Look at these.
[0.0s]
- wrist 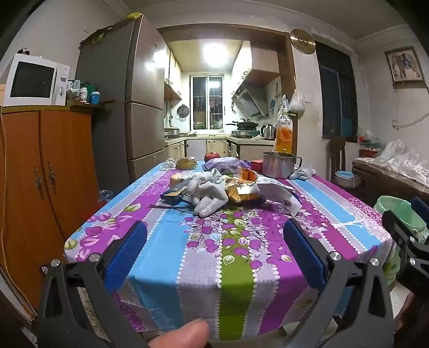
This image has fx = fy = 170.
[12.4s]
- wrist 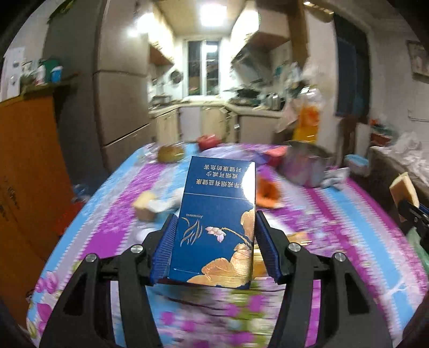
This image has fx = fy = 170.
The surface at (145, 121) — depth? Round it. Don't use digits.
one hundred one centimetres
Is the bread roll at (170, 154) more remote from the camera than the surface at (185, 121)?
nope
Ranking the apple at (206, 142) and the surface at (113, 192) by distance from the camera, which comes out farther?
the apple at (206, 142)
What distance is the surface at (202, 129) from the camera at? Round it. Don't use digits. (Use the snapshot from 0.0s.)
three hundred sixty-eight centimetres
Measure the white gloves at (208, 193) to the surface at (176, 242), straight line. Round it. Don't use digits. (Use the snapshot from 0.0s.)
fourteen centimetres
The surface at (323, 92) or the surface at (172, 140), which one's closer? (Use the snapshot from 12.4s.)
the surface at (323, 92)
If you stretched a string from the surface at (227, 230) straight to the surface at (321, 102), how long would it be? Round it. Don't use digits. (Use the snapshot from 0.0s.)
one hundred eighty-eight centimetres
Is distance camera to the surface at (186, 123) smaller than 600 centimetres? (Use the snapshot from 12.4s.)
yep
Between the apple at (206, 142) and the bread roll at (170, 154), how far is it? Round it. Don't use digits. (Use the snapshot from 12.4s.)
twelve centimetres
